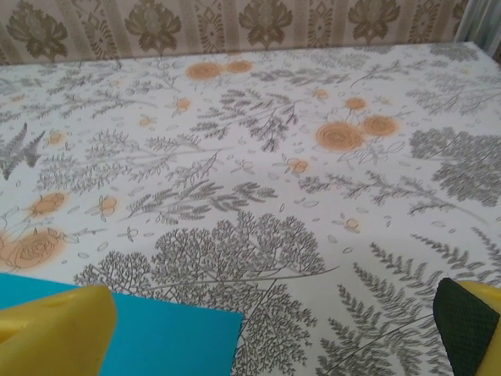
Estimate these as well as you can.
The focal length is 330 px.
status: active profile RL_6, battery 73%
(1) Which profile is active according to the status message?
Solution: RL_6
(2) How far ahead of the fingertips, in the direction they point, is the point at [161, 339] (centimeters)? Return JSON.
Solution: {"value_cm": 5.2}
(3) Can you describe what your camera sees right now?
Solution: A surface covered in a white floral pattern with grey leafy sprigs and orange blooms fills most of the view, with a brown patterned strip along the far edge. A flat, bright blue item lies at the lower left. Yellow gripper fingers show at the lower left and right edges, the right one with a dark pad.
(4) gripper has to go right for the point at [161, 339]? Return JSON.
Solution: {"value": false}
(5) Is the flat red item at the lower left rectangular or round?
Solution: It's blue, not red, and its visible corner looks rectangular.
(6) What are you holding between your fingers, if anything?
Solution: Nothing that can be seen.
